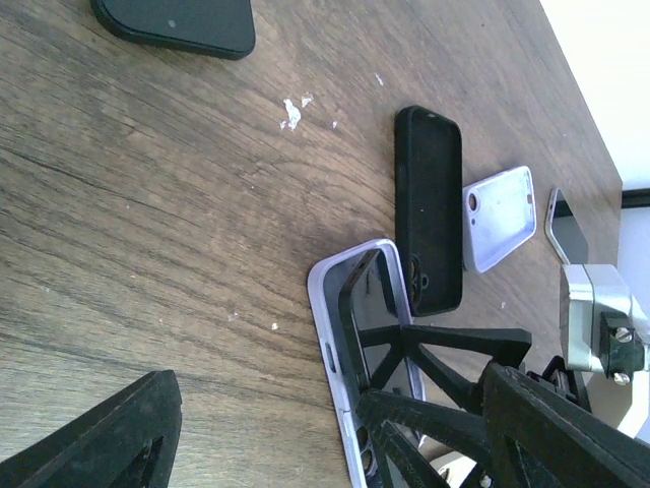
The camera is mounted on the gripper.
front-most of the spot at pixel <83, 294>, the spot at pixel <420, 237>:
the spot at pixel <83, 294>
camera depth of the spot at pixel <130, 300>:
0.161 m
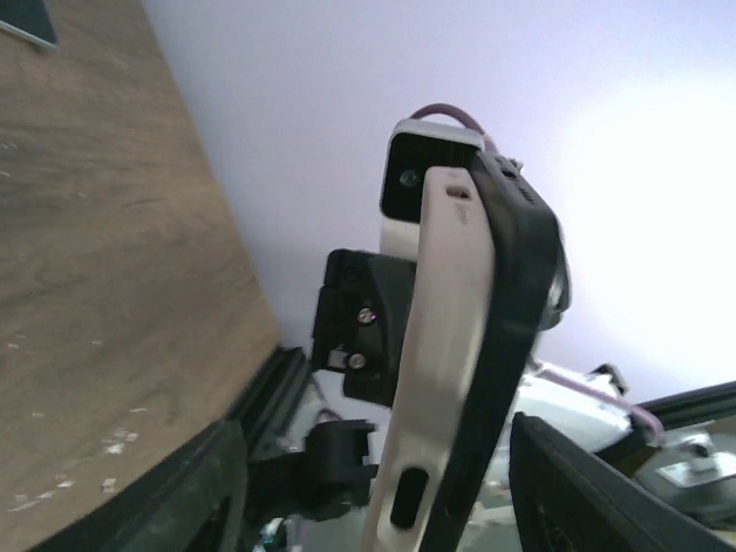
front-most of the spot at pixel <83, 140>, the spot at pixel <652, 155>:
the spot at pixel <83, 140>
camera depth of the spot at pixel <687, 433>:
0.754 m
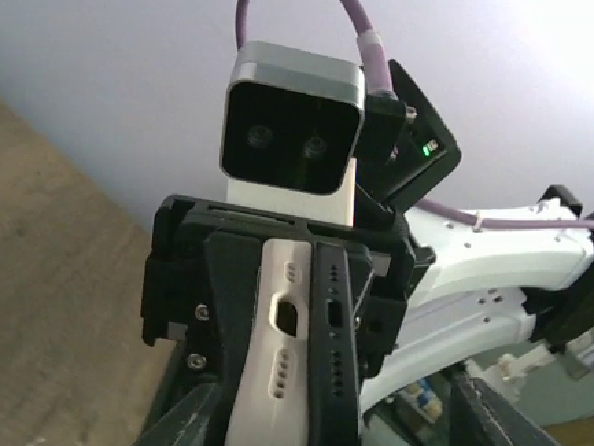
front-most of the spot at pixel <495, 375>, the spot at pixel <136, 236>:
the spot at pixel <136, 236>
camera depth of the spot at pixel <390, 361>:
0.467 m
